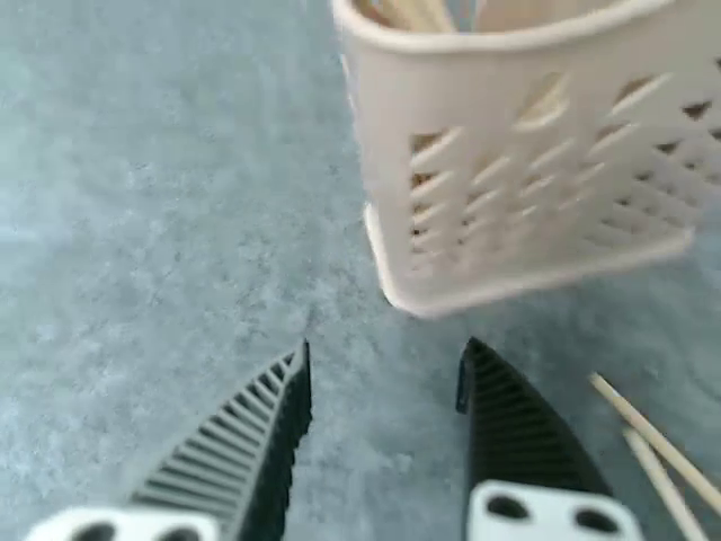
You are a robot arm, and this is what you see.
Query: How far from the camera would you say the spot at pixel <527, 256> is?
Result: ~200 mm
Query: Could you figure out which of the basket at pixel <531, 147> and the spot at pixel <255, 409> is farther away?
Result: The basket at pixel <531, 147>
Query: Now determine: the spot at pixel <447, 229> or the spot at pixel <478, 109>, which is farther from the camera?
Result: The spot at pixel <447, 229>
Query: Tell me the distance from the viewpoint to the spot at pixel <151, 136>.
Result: ~285 mm
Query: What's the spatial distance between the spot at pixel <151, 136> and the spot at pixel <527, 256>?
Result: ~213 mm
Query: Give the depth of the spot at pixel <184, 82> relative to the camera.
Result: ~297 mm
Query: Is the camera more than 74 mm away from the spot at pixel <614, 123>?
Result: Yes
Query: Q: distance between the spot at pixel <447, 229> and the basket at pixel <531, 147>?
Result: ~42 mm
